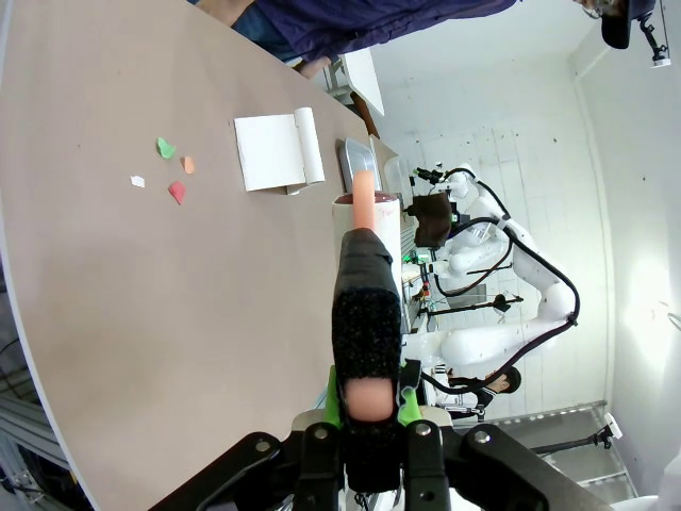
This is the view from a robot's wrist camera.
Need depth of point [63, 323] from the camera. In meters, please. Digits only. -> 0.23
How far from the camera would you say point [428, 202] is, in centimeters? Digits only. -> 102
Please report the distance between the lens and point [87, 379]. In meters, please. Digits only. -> 0.24
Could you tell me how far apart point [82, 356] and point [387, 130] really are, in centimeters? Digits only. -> 398
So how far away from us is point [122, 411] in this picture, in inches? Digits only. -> 10
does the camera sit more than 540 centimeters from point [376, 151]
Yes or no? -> no
